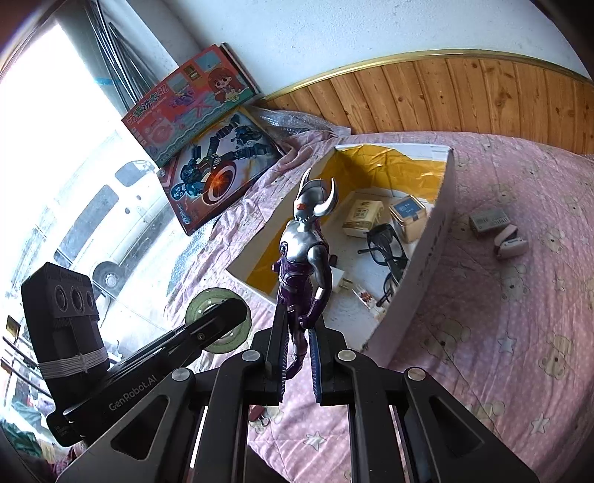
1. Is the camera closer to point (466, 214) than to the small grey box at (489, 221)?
nope
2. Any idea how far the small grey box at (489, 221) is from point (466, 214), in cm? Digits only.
5
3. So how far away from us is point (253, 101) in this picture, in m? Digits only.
0.74
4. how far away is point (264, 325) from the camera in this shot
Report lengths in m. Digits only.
0.36
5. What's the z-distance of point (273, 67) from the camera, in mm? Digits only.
586
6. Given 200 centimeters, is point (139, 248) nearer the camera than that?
nope
